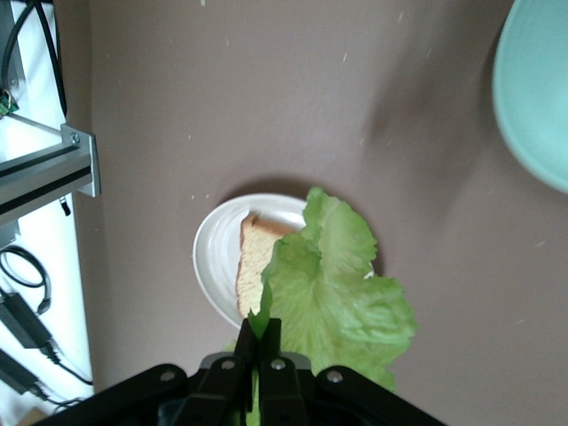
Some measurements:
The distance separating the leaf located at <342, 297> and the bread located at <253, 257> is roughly 15 cm.
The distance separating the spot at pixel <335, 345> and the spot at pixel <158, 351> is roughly 45 cm.
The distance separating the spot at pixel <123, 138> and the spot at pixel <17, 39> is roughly 14 cm.
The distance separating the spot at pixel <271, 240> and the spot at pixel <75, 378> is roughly 62 cm.
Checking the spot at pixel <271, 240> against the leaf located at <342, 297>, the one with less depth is the leaf located at <342, 297>.
